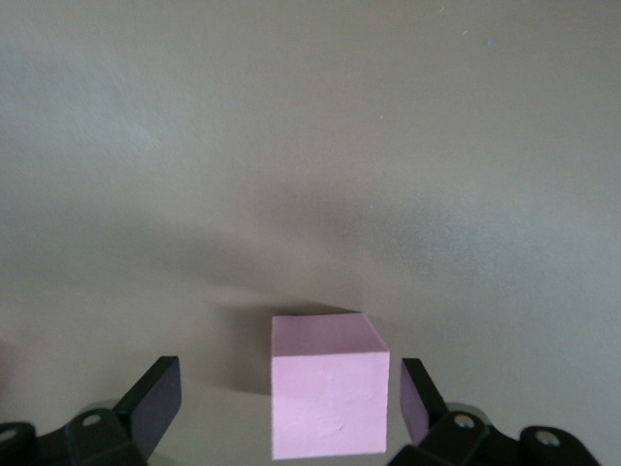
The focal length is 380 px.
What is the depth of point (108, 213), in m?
0.23
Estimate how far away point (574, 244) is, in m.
0.26
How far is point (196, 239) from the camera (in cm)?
23.6
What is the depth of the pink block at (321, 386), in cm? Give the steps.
Physical span: about 6.2 cm
Endpoints: (271, 386), (388, 386)
Span in pixels = 388 - 271 = 117 px
Depth = focal length * physical span / span in pixels = 380 * 6.2 / 117 = 20.1 cm
